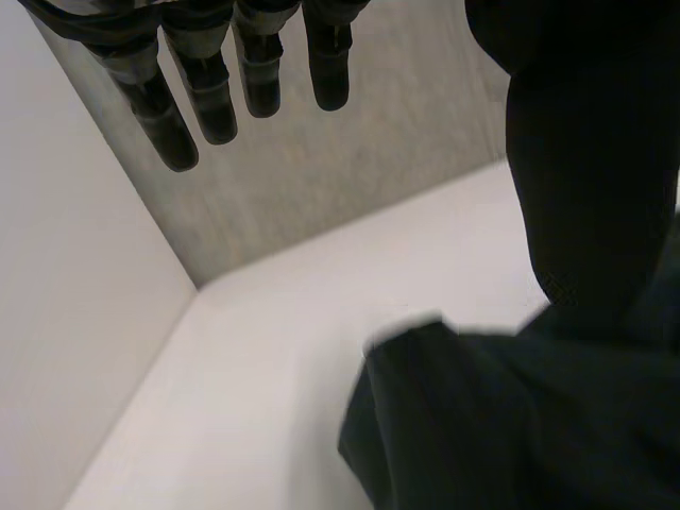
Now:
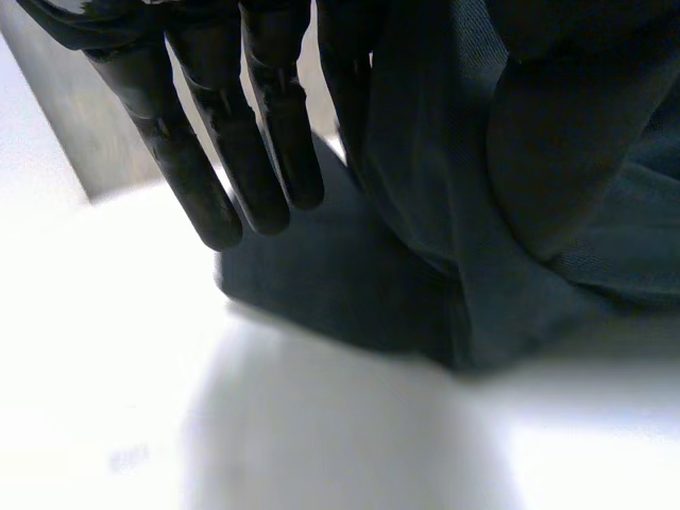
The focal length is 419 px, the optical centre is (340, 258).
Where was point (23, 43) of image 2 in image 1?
[134, 165]
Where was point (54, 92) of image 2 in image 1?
[160, 201]
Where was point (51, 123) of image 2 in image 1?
[159, 227]
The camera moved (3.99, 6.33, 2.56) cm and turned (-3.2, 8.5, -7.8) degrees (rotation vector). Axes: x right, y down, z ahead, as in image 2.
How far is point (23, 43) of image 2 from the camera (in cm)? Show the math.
Same point in image 1: (134, 165)
Lens distortion: small
Without the rotation = (134, 165) rotated by (3.2, -8.5, 7.8) degrees = (64, 96)
Shift in y = 96 - 43 = 53 px
Pixels from centre = 96 - 258 = -162 px
Depth = (focal length * move down - pixels from centre * move ahead) / shift = (419 * 6.33 - (-162) * 2.56) / 53 = (2652.27 - (-414.72)) / 53 = 3066.99 / 53 = 57.9 cm
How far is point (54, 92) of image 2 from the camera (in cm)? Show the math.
Same point in image 1: (160, 201)
Lens distortion: small
Without the rotation = (160, 201) rotated by (3.2, -8.5, 7.8) degrees = (91, 141)
Shift in y = 141 - 92 = 49 px
Pixels from centre = 141 - 258 = -117 px
Depth = (focal length * move down - pixels from centre * move ahead) / shift = (419 * 6.33 - (-117) * 2.56) / 49 = (2652.27 - (-299.52)) / 49 = 2951.79 / 49 = 60.2 cm
